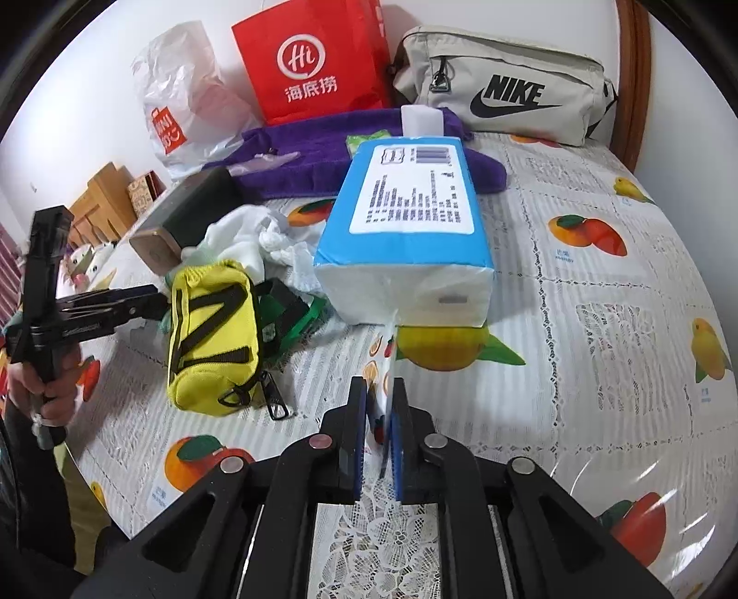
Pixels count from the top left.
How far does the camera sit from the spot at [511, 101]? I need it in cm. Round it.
29 centimeters
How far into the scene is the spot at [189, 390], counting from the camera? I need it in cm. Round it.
13 centimeters
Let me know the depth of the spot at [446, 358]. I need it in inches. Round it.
6 inches
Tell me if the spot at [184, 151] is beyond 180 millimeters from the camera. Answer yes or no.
yes
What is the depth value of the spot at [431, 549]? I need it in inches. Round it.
4 inches
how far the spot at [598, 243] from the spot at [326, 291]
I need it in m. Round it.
0.23 meters
